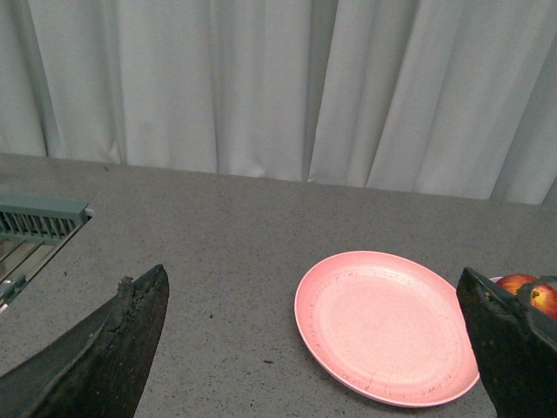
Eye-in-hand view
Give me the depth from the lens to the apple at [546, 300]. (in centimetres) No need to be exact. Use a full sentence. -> The estimated depth of the apple at [546, 300] from the camera is 40 cm.
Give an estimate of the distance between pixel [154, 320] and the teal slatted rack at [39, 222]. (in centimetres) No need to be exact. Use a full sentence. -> The 3D distance between pixel [154, 320] and the teal slatted rack at [39, 222] comes to 69 cm.
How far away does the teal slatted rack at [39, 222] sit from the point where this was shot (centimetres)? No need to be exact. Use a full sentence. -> The teal slatted rack at [39, 222] lies at roughly 64 cm from the camera.
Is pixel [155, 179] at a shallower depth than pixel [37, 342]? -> No.
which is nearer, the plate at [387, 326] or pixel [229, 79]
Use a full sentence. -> Of the two, the plate at [387, 326] and pixel [229, 79], the one nearest the camera is the plate at [387, 326].
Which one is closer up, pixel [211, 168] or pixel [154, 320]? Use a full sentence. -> Comparing pixel [211, 168] with pixel [154, 320], the nearer to the camera is pixel [154, 320].
